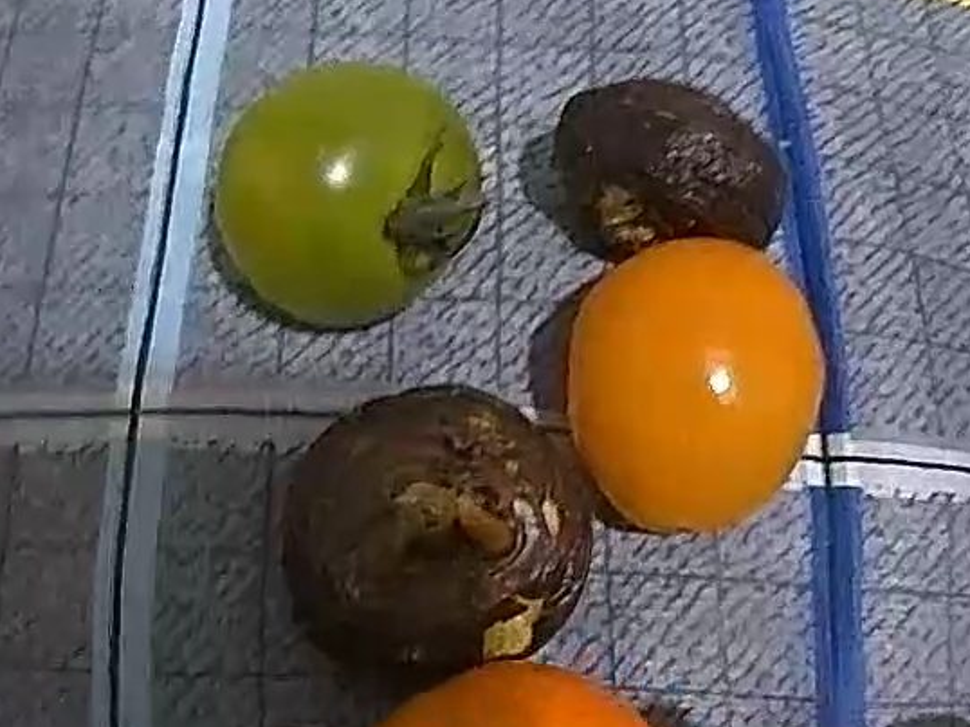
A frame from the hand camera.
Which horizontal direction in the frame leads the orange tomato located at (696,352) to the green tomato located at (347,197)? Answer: Left
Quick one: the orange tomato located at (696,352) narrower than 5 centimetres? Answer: Yes
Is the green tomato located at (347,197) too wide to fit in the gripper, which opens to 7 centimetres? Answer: No
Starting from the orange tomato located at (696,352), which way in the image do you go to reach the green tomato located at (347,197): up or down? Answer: Up
